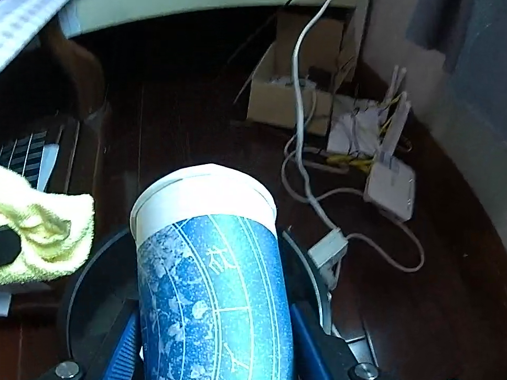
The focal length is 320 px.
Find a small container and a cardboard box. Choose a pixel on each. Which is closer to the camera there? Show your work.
Small container: at (215, 309), depth ≈ 8.5 cm
Cardboard box: at (270, 99), depth ≈ 69.9 cm
Comparison: 8.5 < 69.9
Answer: small container
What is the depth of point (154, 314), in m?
0.09
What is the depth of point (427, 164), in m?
0.63
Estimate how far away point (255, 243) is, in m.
0.10
